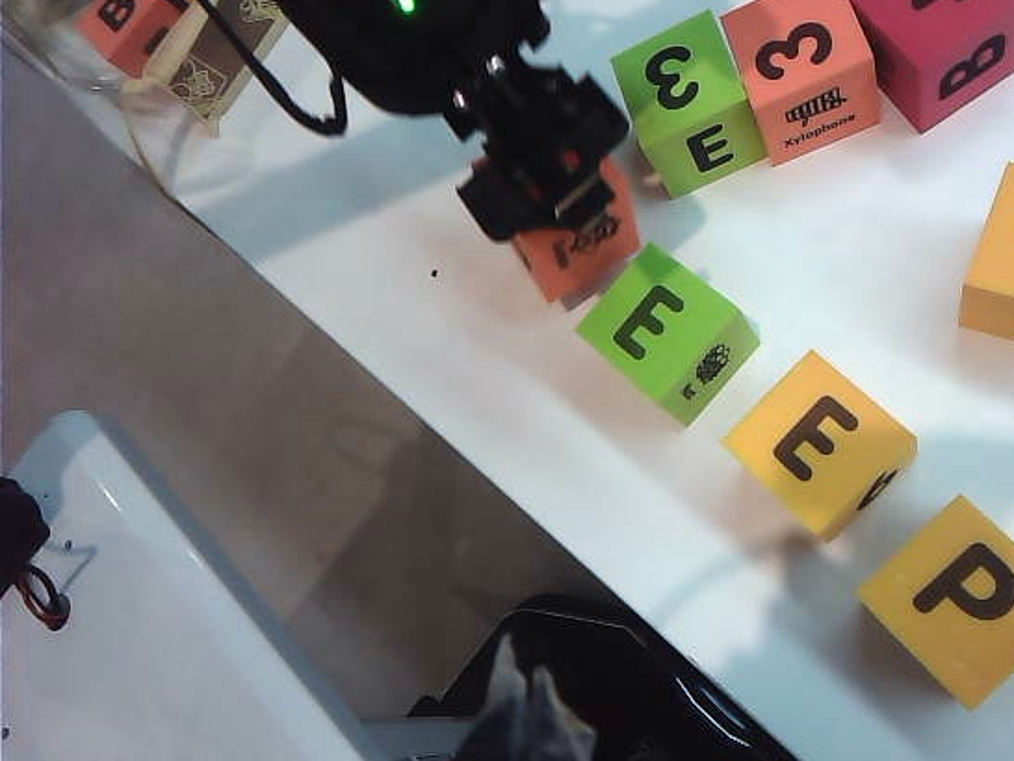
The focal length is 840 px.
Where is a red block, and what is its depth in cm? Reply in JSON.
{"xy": [942, 10], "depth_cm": 33.3}
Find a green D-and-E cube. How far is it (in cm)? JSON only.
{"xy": [662, 325], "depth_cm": 34.2}
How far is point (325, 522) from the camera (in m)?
1.349
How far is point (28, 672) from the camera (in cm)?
48.2
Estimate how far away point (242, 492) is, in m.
1.420
